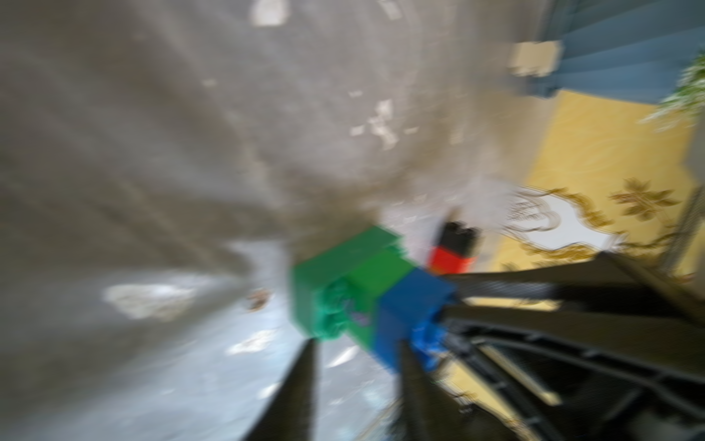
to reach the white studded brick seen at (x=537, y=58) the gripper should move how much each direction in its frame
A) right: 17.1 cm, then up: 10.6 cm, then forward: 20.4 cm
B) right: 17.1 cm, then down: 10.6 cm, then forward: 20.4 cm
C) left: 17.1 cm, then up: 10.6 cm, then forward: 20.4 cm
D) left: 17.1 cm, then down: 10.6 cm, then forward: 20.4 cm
A) right: 17.1 cm, then up: 10.6 cm, then forward: 20.4 cm
